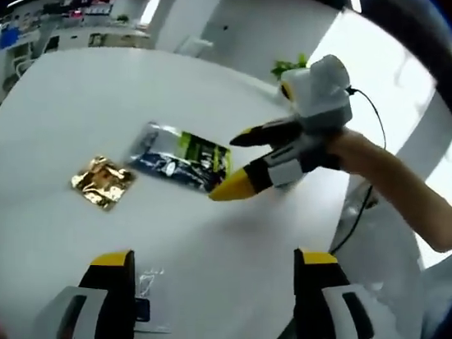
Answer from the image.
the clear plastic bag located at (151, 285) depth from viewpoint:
0.130m
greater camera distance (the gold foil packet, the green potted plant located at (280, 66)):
the green potted plant
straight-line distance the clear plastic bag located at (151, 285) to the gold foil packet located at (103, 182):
0.125m
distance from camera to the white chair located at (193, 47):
1.006m
